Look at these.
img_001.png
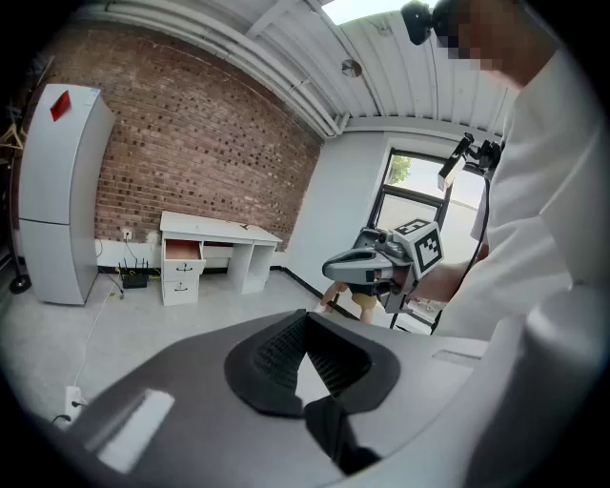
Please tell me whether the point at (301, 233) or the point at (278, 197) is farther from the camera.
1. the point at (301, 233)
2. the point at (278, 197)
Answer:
1.
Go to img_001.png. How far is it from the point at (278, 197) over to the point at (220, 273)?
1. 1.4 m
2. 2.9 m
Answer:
1.
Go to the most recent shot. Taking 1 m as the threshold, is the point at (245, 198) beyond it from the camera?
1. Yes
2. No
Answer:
1.
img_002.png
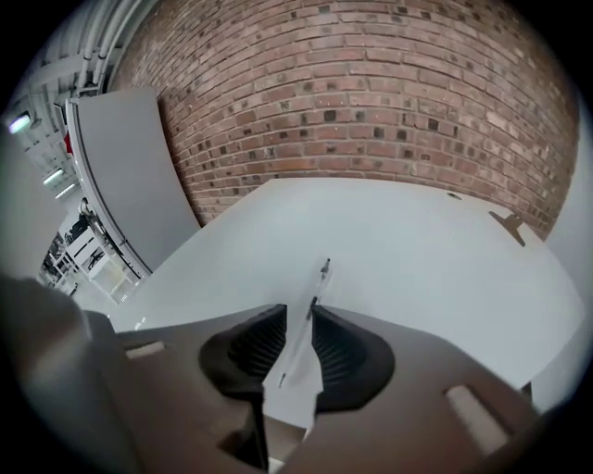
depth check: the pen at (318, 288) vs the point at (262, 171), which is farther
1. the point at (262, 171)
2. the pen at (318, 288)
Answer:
1.
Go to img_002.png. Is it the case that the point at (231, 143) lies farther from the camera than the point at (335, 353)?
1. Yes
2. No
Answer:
1.
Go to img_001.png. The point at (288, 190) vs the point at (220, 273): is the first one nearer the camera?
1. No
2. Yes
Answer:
1.
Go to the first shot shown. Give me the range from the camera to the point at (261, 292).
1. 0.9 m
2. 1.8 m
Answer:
2.
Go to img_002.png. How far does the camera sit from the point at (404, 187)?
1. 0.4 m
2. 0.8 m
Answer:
1.
